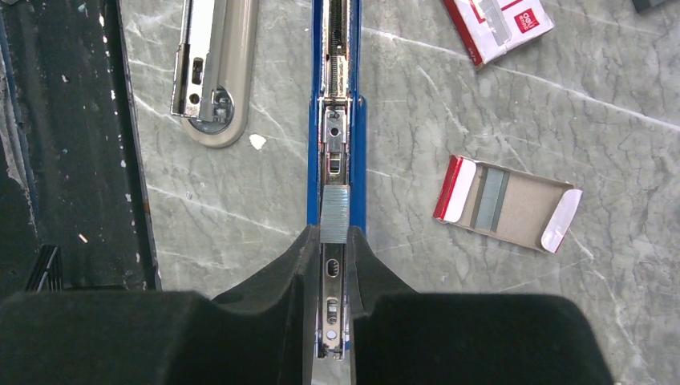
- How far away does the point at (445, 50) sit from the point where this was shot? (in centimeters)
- I'd estimate 19.3cm.
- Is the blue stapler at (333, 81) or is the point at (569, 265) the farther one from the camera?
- The point at (569, 265).
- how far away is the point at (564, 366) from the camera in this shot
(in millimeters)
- It's roughly 29mm from the lens.
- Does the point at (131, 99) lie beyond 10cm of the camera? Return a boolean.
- True
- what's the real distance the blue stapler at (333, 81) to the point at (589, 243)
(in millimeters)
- That's roughly 174mm.
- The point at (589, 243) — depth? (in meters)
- I'd estimate 0.203m.
